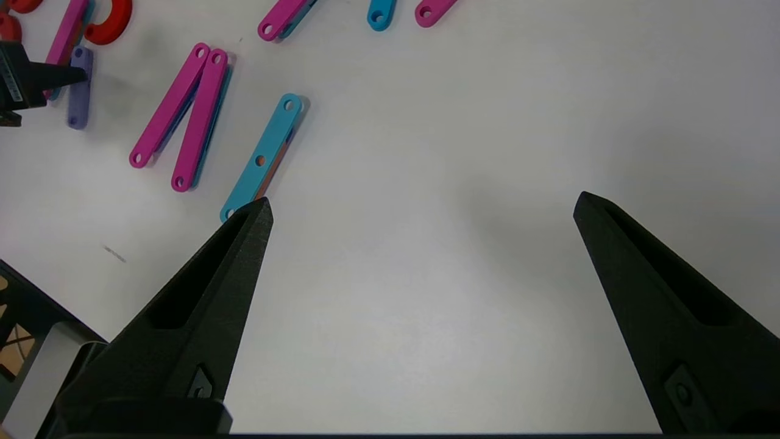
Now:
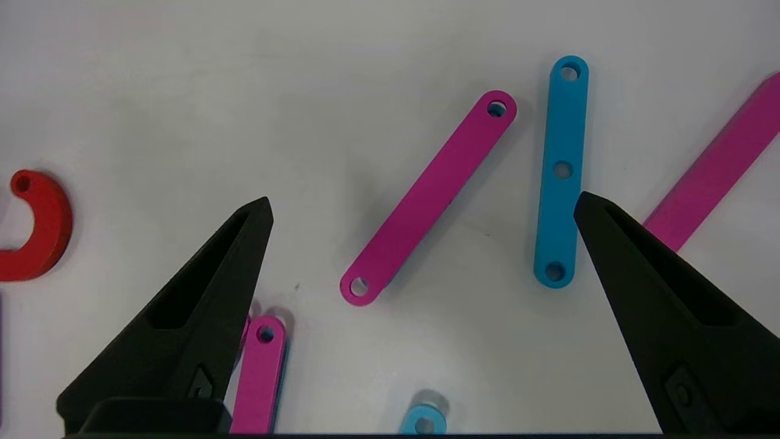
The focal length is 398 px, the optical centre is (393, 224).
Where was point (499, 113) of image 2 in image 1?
out of view
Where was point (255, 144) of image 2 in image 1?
out of view
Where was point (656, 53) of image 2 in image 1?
out of view
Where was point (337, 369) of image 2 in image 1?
[255, 85]
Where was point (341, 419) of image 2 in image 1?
[252, 113]
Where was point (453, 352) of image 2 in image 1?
[318, 73]
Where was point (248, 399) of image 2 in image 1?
[202, 93]
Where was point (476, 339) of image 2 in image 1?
[332, 65]
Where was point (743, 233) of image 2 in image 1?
out of view
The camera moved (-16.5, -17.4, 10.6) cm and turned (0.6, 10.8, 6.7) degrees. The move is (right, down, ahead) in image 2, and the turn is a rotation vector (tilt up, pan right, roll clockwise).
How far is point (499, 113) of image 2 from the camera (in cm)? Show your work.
Match in image 1: out of view, so can't triangulate
Estimated depth: about 20.2 cm
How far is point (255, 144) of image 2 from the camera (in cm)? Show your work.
Match in image 1: out of view, so can't triangulate
Estimated depth: about 22.4 cm
